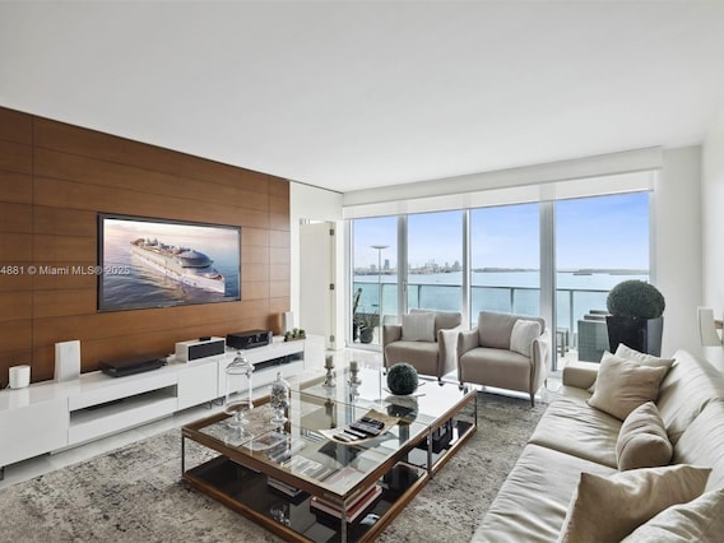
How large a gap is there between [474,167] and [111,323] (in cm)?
416

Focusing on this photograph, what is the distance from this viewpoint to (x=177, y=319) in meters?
4.09

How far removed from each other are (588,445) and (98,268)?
3933 millimetres

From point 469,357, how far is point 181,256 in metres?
3.15

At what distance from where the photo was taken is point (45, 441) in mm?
2736

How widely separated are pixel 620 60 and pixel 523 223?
9.02 feet

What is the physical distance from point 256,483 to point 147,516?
58 centimetres

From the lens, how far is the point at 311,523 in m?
1.98

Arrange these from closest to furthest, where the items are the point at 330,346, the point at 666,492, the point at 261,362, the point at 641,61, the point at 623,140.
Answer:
the point at 666,492 → the point at 641,61 → the point at 623,140 → the point at 261,362 → the point at 330,346

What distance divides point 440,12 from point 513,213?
11.5 feet

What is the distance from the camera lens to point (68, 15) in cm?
196

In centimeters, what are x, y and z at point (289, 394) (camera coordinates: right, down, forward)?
(-53, 92, 293)

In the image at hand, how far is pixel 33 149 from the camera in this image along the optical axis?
124 inches

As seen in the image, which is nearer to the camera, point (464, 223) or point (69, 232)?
point (69, 232)

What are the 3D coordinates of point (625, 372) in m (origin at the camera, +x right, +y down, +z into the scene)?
(1.71, 0.66, 2.46)

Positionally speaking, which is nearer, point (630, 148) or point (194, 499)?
point (194, 499)

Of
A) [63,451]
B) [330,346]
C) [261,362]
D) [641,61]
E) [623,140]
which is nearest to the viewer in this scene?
[641,61]

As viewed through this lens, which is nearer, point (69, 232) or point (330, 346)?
point (69, 232)

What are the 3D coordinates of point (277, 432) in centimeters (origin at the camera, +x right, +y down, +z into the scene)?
(-51, 99, 240)

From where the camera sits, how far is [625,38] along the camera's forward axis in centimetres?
204

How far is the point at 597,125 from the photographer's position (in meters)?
3.30

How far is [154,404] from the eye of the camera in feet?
11.0

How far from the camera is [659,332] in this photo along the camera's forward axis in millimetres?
3586
